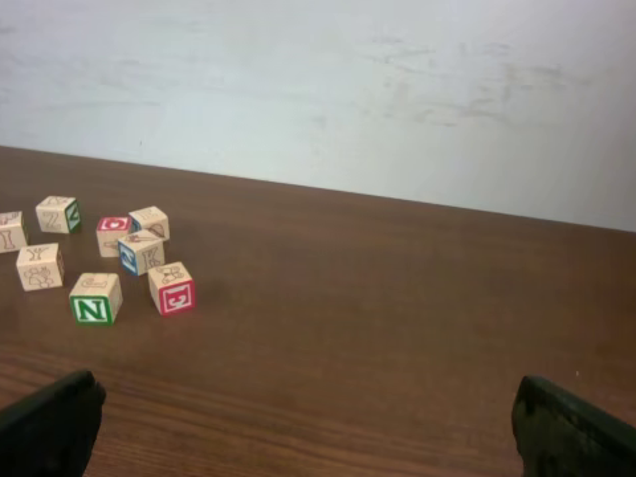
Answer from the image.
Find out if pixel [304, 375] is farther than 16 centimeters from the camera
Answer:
yes
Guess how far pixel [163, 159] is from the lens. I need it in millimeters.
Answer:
645 millimeters, roughly.
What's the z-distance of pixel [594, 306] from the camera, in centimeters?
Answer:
Depth: 44.1 centimeters.
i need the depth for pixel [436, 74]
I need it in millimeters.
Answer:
I'd say 544 millimeters.
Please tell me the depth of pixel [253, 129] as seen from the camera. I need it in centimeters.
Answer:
I'd say 60.5 centimeters.
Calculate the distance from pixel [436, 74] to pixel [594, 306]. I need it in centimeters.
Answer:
Estimated: 32.2 centimeters.
